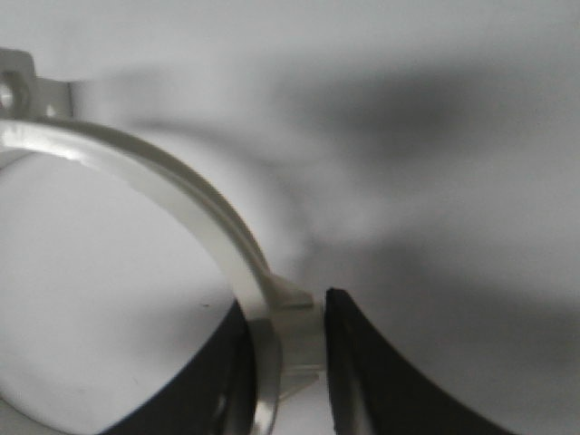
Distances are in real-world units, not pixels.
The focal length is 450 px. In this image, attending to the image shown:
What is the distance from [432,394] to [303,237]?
0.285ft

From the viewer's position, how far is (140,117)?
151 mm

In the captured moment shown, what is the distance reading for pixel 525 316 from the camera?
0.151 m

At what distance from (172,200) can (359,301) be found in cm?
8.5

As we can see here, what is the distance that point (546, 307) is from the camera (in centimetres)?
15.0

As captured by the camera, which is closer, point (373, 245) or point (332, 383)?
point (332, 383)

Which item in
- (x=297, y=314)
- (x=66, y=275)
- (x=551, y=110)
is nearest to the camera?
(x=297, y=314)

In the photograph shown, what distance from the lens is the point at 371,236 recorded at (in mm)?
151

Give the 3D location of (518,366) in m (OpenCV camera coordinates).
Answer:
(0.079, 0.054, 0.153)

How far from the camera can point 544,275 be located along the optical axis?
148 mm

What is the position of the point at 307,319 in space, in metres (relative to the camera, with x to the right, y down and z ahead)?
(0.005, 0.026, 0.103)

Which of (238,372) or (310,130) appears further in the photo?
(310,130)

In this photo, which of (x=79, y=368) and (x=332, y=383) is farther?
(x=79, y=368)

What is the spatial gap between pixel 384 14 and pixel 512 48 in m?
0.041

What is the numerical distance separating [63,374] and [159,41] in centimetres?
12.6

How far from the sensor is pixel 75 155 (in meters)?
0.094

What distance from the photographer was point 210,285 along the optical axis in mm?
159

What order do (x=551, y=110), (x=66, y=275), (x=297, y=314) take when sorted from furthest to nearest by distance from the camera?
1. (x=66, y=275)
2. (x=551, y=110)
3. (x=297, y=314)

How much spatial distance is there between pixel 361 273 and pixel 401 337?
0.027 meters

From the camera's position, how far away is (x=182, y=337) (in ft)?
0.533

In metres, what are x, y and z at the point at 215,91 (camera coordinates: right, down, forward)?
(-0.024, -0.038, 0.149)

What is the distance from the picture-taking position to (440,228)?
0.489 ft

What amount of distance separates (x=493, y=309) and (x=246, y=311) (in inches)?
3.73
